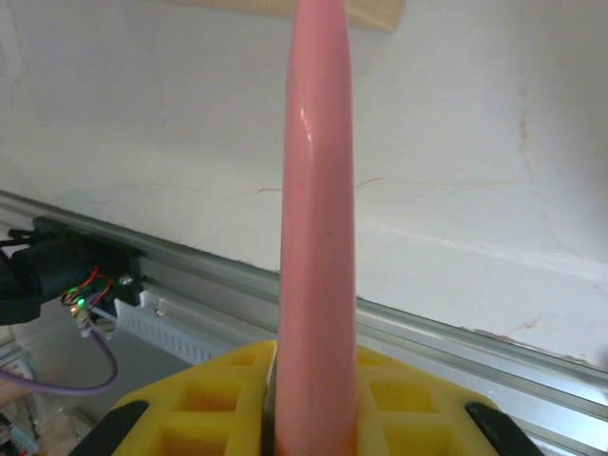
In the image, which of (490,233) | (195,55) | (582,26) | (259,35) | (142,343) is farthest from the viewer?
(142,343)

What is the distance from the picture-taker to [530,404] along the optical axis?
21.7 cm

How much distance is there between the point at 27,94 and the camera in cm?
40.8

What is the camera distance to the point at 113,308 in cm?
44.7

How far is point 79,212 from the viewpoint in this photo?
42.5 cm

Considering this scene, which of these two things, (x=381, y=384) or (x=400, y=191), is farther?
(x=400, y=191)

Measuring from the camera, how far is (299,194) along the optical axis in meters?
0.066

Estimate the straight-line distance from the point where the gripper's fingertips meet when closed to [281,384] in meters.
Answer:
0.033

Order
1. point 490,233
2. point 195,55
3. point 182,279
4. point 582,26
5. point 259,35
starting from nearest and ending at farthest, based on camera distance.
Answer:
point 582,26 < point 490,233 < point 259,35 < point 195,55 < point 182,279

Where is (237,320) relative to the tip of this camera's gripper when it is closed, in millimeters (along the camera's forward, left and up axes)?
(242, 60, -50)

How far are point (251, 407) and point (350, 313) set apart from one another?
0.023m

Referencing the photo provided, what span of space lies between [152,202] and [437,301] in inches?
10.35

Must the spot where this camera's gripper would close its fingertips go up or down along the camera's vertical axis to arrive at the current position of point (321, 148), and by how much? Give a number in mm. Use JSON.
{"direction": "up", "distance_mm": 48}

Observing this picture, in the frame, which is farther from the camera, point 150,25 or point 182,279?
point 182,279

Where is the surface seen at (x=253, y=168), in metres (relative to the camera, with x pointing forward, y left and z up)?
(0.274, 0.036, 0.044)

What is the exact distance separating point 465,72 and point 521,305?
12.8cm

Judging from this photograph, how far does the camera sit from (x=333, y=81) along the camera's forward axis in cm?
6.8

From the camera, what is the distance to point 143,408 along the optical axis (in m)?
0.063

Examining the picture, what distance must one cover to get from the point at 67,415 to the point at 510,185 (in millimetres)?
740

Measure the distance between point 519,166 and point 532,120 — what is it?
23 millimetres

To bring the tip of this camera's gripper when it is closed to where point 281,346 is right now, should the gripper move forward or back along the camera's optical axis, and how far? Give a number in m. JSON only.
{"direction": "back", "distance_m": 0.029}

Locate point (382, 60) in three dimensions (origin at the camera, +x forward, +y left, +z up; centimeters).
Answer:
(20.4, -4.4, 9.2)

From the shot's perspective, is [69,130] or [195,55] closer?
[195,55]

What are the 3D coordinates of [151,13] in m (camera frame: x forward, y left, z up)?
(0.280, 0.114, 0.163)

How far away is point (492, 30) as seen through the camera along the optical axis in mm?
175

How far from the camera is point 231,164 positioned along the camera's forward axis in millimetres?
284
